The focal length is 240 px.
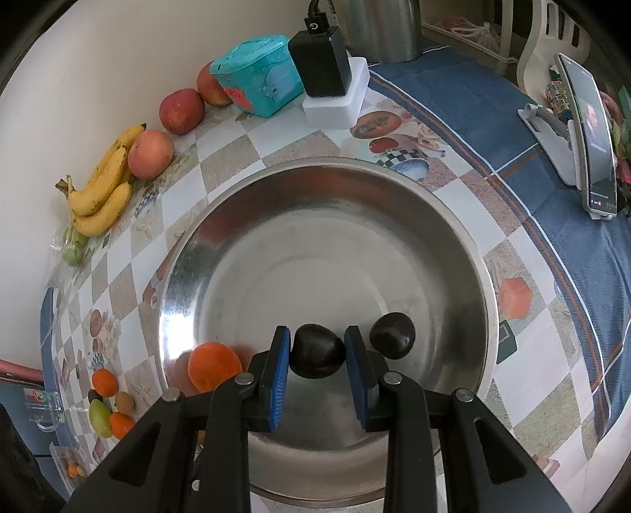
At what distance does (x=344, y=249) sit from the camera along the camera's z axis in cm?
17.2

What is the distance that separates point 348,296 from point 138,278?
24.0 centimetres

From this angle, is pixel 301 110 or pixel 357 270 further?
pixel 301 110

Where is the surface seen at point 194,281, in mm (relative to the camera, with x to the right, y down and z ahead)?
(-100, 8, 184)

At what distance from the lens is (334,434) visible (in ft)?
0.452

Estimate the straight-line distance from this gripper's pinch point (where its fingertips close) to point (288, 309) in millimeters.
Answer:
49

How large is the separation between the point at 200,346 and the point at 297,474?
0.113 m

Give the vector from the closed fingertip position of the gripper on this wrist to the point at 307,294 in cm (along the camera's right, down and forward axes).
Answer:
(-0.6, -2.0, 4.3)

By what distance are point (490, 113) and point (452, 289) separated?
22.0 centimetres

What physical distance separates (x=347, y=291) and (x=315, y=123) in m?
0.172

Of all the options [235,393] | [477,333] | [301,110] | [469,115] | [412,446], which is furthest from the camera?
[301,110]

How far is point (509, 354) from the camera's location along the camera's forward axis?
11.8 cm

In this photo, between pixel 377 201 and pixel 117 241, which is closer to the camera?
pixel 377 201

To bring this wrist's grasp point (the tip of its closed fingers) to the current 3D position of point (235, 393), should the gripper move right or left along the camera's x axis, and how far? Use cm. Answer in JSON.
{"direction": "left", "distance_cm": 2.6}

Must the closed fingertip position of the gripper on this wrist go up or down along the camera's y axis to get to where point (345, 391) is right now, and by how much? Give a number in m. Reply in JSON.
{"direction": "down", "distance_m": 0.043}

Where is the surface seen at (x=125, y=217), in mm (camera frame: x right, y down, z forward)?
(-286, -81, 277)

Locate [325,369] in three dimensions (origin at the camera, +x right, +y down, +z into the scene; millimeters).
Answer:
(5, 48, 112)

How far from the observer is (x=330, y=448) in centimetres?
13.5

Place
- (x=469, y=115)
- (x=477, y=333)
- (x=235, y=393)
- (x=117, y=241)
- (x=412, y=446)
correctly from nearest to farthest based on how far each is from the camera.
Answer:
(x=412, y=446) < (x=235, y=393) < (x=477, y=333) < (x=469, y=115) < (x=117, y=241)

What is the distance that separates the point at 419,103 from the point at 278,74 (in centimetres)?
15.6

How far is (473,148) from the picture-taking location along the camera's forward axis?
0.543ft

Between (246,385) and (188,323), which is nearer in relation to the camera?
(246,385)

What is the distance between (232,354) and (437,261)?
0.150 meters

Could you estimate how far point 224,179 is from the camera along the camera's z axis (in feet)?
0.748

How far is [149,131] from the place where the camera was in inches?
9.27

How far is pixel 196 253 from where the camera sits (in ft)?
0.596

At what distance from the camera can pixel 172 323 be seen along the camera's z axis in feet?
0.560
